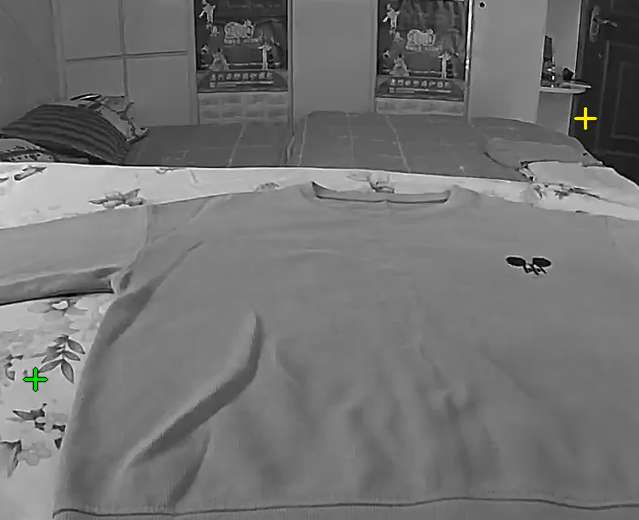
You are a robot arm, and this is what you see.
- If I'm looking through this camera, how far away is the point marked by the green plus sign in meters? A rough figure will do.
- about 0.4 m
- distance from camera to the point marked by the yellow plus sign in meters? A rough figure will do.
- about 3.3 m
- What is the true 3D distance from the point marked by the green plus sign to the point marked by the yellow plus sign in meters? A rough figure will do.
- about 3.3 m
